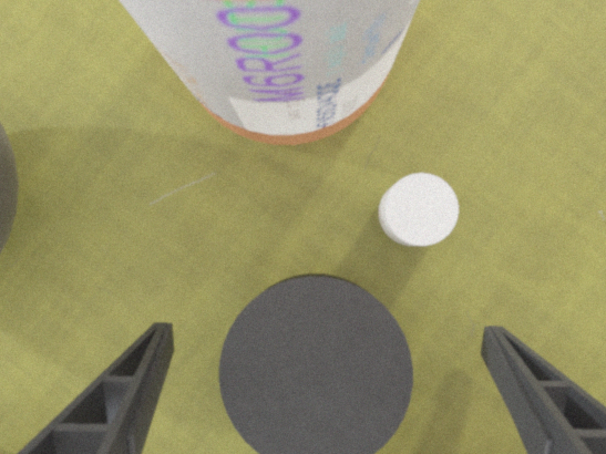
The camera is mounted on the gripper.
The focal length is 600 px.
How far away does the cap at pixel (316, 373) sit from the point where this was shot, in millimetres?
141 mm
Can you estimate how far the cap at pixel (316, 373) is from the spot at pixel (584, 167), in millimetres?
91 mm
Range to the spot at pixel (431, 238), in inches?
5.8 in
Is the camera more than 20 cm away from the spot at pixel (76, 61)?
No
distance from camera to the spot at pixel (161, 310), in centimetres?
16.3 cm
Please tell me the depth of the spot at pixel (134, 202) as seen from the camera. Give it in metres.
0.165 m
